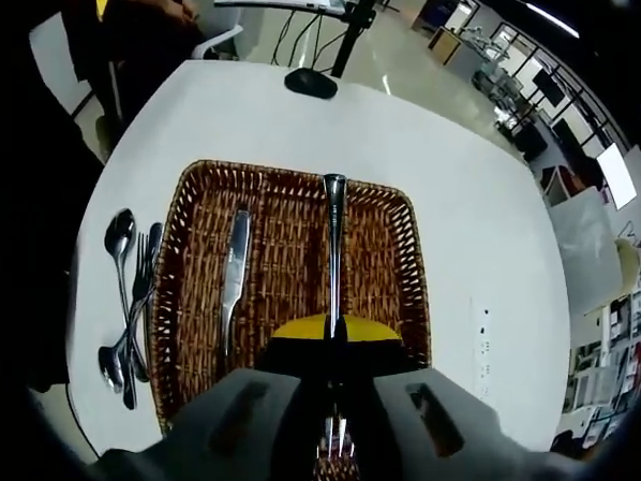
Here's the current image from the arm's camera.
Q: Is the white counter located at [298, 119] nearer to the point the photo was taken from than the brown woven wicker basket located at [400, 259]?
A: Nope
Q: Which of the spot at [422, 93] or the silver table knife located at [234, 275] is the shorter distance from the camera?
A: The silver table knife located at [234, 275]
Q: Find the distance between the spot at [507, 128] and the camera.
A: 255.6 centimeters
Q: For my depth test, please say which of the spot at [196, 301] and the spot at [501, 215] is the farther object.
A: The spot at [501, 215]
Q: Next: the spot at [237, 144] or the spot at [434, 165], which is closer to the camera?
A: The spot at [237, 144]
Q: Depth of the spot at [413, 270] from the viewer?
A: 23.2 centimeters
Q: What's the distance between the spot at [196, 301] and the spot at [413, 270]?
A: 22.8 centimeters
